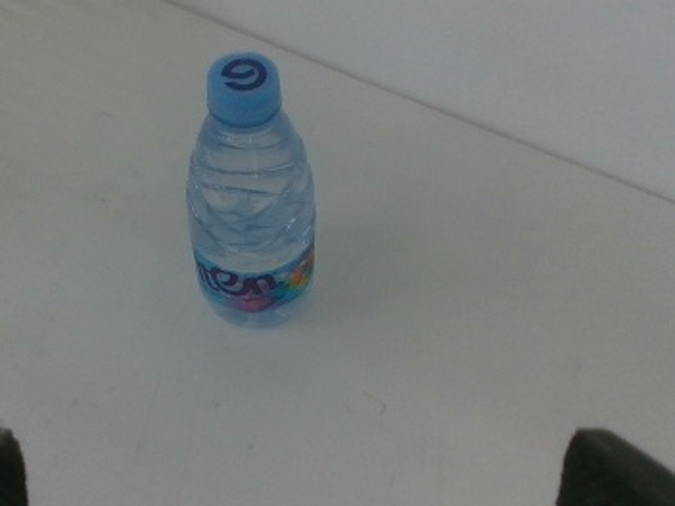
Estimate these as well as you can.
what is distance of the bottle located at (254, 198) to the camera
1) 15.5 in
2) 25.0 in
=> 1)
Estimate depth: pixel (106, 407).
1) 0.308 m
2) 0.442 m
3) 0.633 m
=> 2)
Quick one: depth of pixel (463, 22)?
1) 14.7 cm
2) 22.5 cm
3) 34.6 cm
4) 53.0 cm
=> 4)
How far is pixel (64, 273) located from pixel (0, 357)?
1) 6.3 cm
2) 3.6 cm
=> 1)
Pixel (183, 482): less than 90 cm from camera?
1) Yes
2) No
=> 1)
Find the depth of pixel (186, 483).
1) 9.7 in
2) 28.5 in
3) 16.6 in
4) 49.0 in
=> 3)
